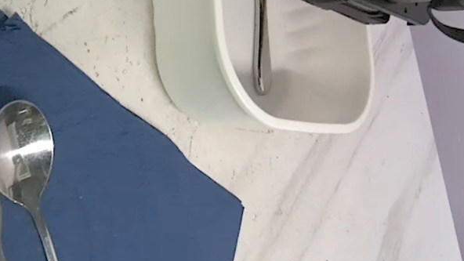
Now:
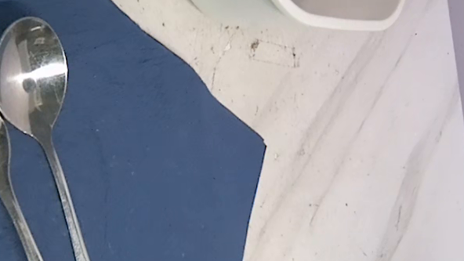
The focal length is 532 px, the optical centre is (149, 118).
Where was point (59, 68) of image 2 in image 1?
[46, 144]
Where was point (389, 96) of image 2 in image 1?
[365, 155]
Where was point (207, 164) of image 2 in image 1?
[186, 226]
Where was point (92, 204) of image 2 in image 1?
out of view
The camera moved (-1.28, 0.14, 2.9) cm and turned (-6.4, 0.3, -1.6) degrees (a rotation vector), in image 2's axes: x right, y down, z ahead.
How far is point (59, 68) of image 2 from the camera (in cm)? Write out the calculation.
Same point in image 1: (46, 144)
Lens distortion: small
Corrected for the turn = (46, 144) rotated by (6.4, -0.3, 1.6) degrees = (43, 82)
Disparity in x = 43 − 59 = -16 px
Pixels from centre = 43 − 149 = -106 px
Depth = (focal length × move right − pixels from centre × move ahead) / disparity = (532 × (-1.28) − (-106) × 2.9) / (-16) = (-680.96 − (-307.4)) / (-16) = -373.56 / (-16) = 23.3 cm
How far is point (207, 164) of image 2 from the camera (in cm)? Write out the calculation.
Same point in image 1: (186, 226)
Lens distortion: small, but non-square pixels can throw off triangulation
Estimated depth ≈ 29.9 cm
